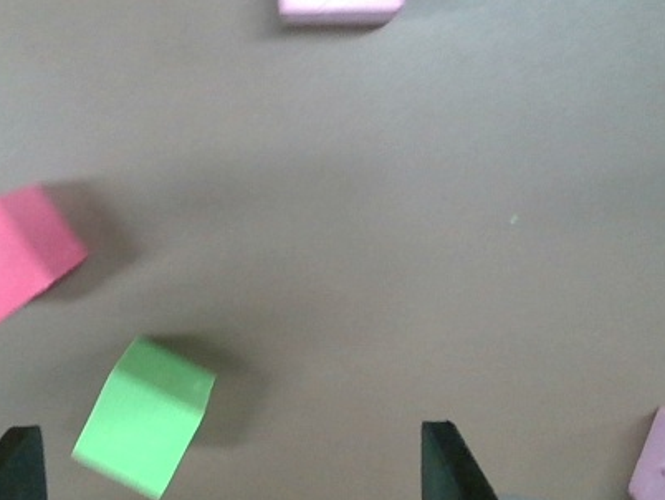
[request] What's the forward offset of the green block at pixel (149,409) from the fingertips along the tool axis? Round it.
[reply] roughly 8 in
[request] is the pink block at pixel (14,245) on the gripper's right side
Write 1 for yes and 0 for no.
[reply] 0
[request] From this vantage point, how far off is the pink block at pixel (14,245)? Round it.
[reply] roughly 14 in
